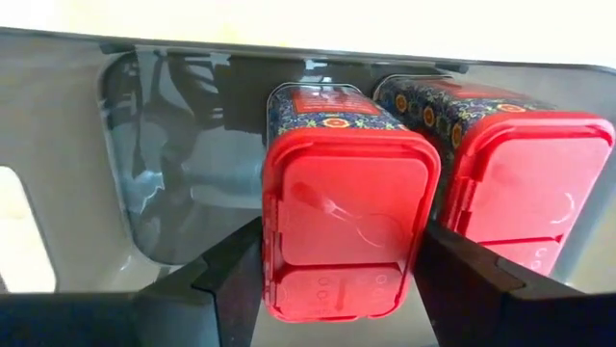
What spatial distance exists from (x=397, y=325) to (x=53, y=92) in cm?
26.3

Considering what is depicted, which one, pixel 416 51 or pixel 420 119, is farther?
pixel 416 51

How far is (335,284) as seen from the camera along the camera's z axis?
0.093 metres

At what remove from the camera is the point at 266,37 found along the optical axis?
0.142 metres

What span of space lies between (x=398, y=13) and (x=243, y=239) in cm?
12.7

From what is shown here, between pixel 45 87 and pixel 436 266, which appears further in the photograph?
pixel 45 87

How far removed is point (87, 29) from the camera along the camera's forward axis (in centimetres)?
13.2

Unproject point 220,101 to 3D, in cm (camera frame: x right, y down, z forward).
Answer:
(-4.3, -3.6, 15.3)

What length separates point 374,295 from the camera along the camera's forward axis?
0.097m

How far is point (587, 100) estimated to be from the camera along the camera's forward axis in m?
0.179

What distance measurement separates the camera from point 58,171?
0.156 m

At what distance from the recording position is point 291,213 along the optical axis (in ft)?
0.267

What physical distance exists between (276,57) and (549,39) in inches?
5.56

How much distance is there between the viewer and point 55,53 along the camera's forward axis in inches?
5.28

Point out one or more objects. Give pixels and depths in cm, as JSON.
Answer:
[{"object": "red tin", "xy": [347, 226], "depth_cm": 8.5}]

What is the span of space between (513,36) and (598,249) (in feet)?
0.621

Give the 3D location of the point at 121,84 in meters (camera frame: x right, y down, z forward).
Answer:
(-0.087, -0.042, 0.143)
